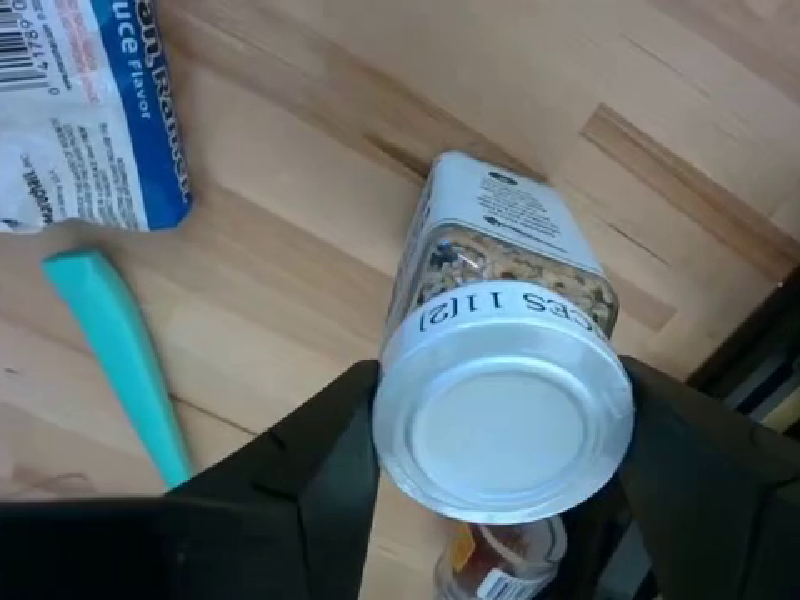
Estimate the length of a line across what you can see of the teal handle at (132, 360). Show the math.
Actual size ~ 2.0 cm
Edges: (106, 376), (153, 348)
Size in the image = sqrt((153 - 106)**2 + (376 - 348)**2) = 55 px
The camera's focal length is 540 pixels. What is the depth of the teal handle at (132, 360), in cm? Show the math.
Depth = focal length * actual size / size in the image = 540 * 2.0 / 55 = 19.6 cm
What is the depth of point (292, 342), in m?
0.210
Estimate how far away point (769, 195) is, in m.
0.181
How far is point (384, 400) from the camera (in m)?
0.089
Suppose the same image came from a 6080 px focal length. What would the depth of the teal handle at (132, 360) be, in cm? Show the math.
Depth = focal length * actual size / size in the image = 6080 * 2.0 / 55 = 221.1 cm
